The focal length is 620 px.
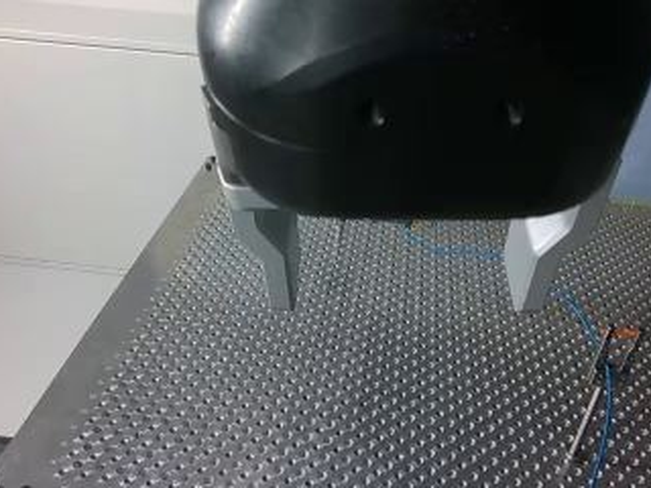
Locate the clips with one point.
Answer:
[623, 338]

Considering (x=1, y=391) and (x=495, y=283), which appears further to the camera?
(x=1, y=391)

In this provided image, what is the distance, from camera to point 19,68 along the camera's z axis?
5.275 feet

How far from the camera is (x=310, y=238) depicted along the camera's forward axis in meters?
0.896

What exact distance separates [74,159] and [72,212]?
180 mm

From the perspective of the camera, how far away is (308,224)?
92.7 cm

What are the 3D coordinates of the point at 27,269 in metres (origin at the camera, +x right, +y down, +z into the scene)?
(-0.918, 0.080, 1.972)

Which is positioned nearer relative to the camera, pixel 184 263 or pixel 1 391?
pixel 184 263

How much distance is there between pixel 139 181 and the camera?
1740 mm

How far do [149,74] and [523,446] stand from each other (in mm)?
1299

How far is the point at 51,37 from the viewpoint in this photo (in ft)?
5.104

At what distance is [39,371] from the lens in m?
1.620

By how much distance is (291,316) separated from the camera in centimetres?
75.1

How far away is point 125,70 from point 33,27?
237 mm

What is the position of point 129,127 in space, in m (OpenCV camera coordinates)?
(-0.506, -0.302, 1.647)

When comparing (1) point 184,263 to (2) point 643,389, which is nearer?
(2) point 643,389

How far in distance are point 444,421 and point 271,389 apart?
0.184 metres

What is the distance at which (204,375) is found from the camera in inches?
26.31
